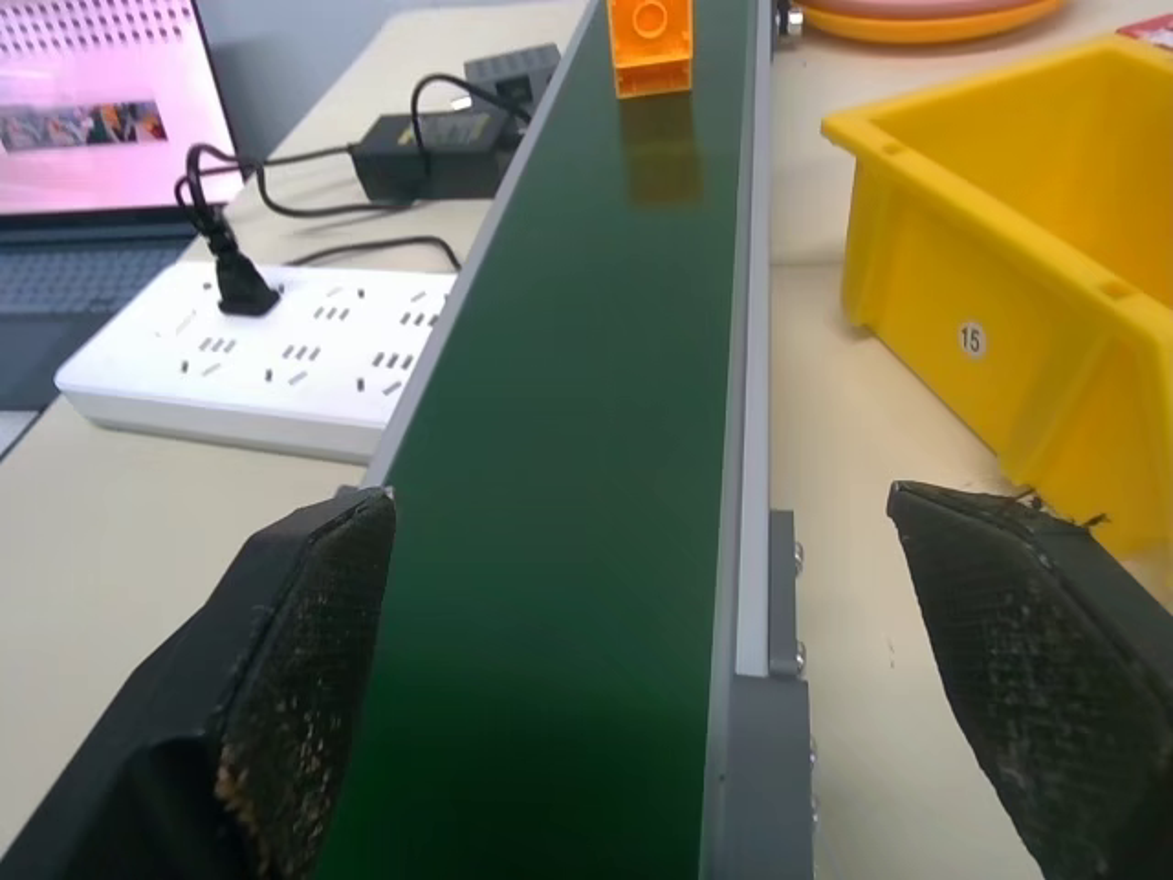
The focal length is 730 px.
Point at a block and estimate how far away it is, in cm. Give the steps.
Pixel: (653, 35)
Endpoints: (613, 50), (691, 50)
Span in pixels = 691 - 613 = 78 px
True span: about 3.1 cm
Depth = focal length * true span / span in pixels = 730 * 3.1 / 78 = 29.0 cm
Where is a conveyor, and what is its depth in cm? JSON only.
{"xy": [569, 477], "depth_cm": 16.5}
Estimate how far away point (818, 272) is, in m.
0.31
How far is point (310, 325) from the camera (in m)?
0.30
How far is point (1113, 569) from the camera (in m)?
0.07
